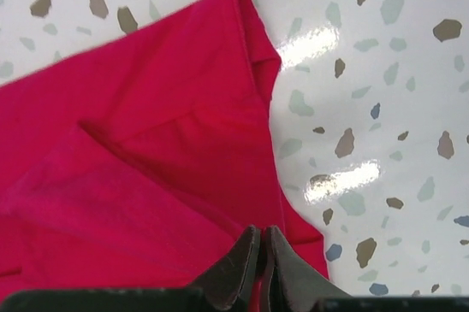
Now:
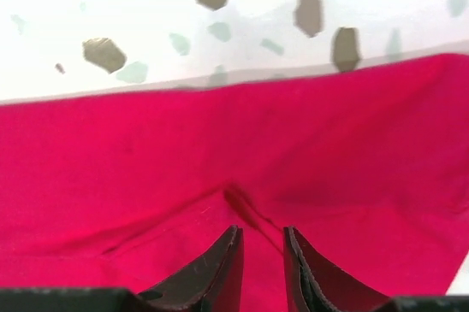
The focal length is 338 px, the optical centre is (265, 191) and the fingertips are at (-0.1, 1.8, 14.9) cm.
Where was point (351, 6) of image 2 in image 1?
out of view
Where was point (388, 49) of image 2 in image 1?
[151, 13]
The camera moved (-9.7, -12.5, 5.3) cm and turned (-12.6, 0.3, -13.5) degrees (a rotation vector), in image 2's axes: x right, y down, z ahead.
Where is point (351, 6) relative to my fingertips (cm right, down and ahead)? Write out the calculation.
In image 1: out of view, so can't triangulate
Estimated depth: about 14.0 cm
Right of the camera = (x - centre x) * depth / focal length = (351 - 265) * 14.0 / 338 = 3.6 cm
Down from the camera = (y - centre y) * depth / focal length = (6 - 191) * 14.0 / 338 = -7.7 cm
From the fingertips = (right, down, depth) - fingertips = (3.6, -7.7, 14.0) - (-0.1, 1.8, 14.9) = (3.7, -9.5, -0.9) cm
Would closing now pinch that exact spot? no
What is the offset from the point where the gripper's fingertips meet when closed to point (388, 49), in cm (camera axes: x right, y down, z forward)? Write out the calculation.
In image 1: (151, 13)
Lens distortion: small
With the camera's turn undone = (151, 13) rotated by (12.6, -0.3, 13.5) degrees = (192, -124)
Parallax in x = 192 - 388 = -196 px
Pixels from centre = 192 - 265 = -73 px
Depth = (focal length * move right - pixels from centre * move ahead) / parallax = (338 * (-9.7) - (-73) * 5.3) / (-196) = (-3278.6 - (-386.9)) / (-196) = -2891.7 / (-196) = 14.8 cm
Right of the camera = (x - centre x) * depth / focal length = (388 - 265) * 14.8 / 338 = 5.4 cm
Down from the camera = (y - centre y) * depth / focal length = (49 - 191) * 14.8 / 338 = -6.2 cm
From the fingertips = (right, down, depth) - fingertips = (5.4, -6.2, 14.8) - (-0.1, 1.8, 14.9) = (5.5, -8.0, -0.1) cm
Would closing now pinch that exact spot? no
